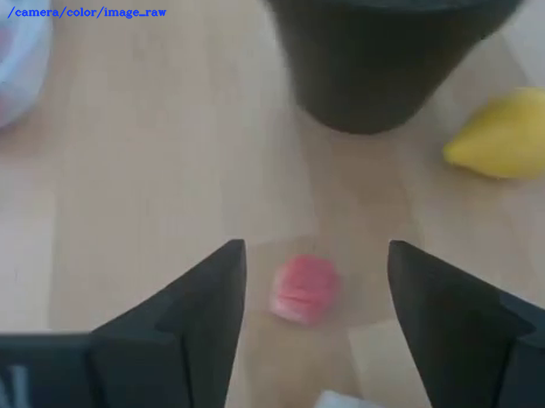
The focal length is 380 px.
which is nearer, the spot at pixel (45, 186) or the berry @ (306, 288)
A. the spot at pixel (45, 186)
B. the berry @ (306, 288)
B.
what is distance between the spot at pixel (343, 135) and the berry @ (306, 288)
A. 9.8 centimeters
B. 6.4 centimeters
A.
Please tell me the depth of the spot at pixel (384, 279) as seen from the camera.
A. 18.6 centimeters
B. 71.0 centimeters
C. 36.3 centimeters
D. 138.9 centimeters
A.
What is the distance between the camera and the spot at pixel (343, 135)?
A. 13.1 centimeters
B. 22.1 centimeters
B.
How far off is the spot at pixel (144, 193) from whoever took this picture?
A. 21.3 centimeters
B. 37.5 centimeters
A.
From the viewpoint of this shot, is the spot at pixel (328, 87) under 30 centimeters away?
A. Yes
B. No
A.
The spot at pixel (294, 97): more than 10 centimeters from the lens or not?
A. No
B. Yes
B.
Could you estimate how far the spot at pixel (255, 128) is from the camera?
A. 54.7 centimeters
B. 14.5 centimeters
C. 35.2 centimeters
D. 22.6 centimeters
D.
